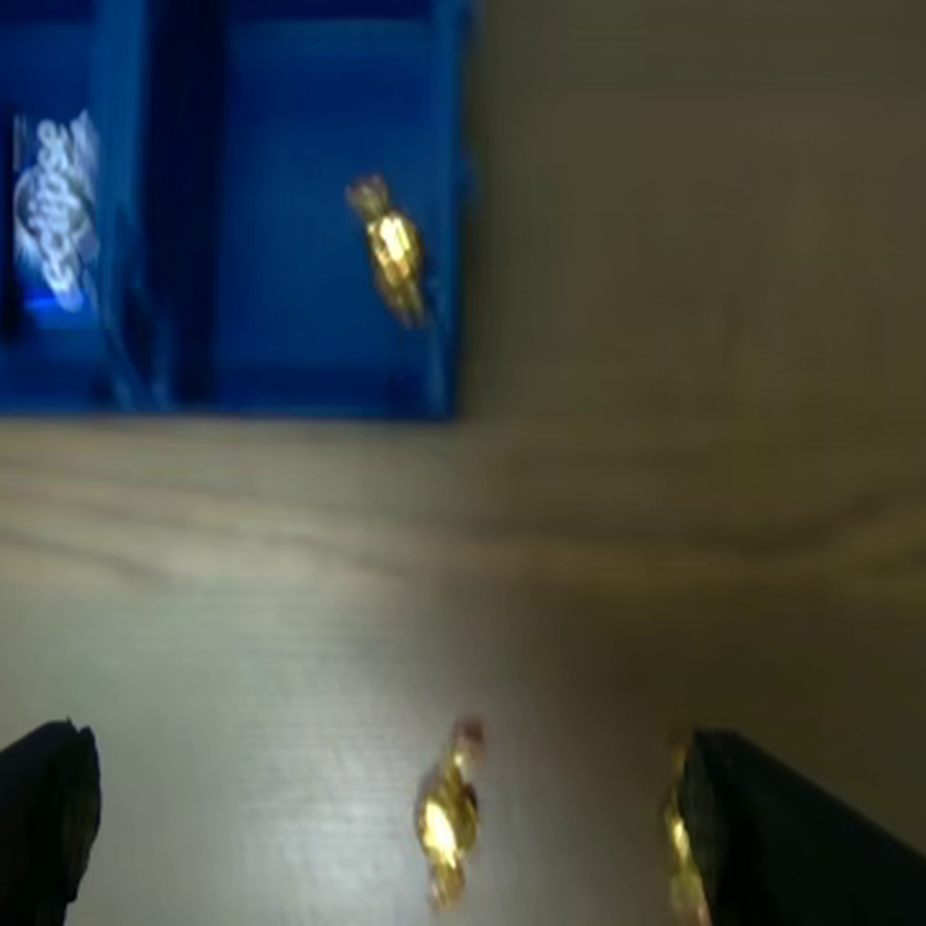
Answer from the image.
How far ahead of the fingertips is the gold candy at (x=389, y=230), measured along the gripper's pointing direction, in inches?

It's 9.2 inches.

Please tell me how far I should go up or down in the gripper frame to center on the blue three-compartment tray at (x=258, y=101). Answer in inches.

Shift 1.8 inches up.

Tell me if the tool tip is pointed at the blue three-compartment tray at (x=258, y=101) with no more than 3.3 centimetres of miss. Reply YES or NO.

NO

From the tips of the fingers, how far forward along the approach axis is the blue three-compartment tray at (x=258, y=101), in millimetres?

Approx. 277 millimetres.

